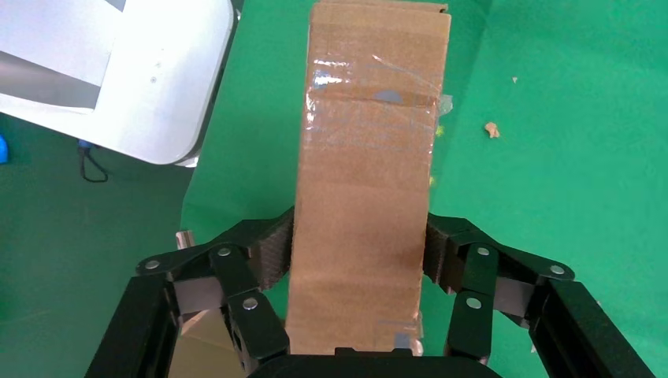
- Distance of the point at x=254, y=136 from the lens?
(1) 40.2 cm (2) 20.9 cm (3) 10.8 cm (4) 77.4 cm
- (1)
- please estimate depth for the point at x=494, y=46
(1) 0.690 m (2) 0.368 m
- (2)
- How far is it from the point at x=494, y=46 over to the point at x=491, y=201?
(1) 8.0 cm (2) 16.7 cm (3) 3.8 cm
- (2)
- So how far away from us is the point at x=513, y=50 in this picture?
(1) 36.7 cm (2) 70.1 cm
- (1)
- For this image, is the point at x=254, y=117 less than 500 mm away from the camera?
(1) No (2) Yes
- (2)
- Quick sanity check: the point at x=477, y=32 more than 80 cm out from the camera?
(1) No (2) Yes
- (1)
